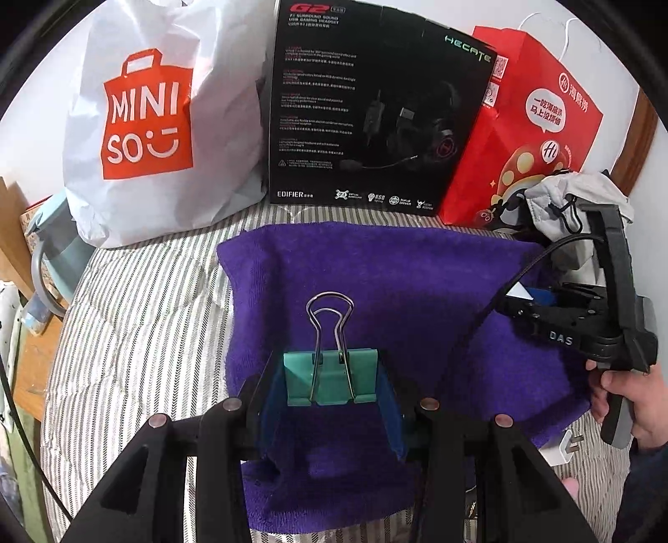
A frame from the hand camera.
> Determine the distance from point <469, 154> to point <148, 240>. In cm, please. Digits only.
36.8
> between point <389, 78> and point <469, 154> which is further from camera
point <469, 154>
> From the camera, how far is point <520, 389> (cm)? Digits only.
16.8
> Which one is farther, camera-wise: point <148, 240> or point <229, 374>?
point <148, 240>
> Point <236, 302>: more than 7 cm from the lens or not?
Yes.
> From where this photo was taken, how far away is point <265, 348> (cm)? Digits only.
14.4
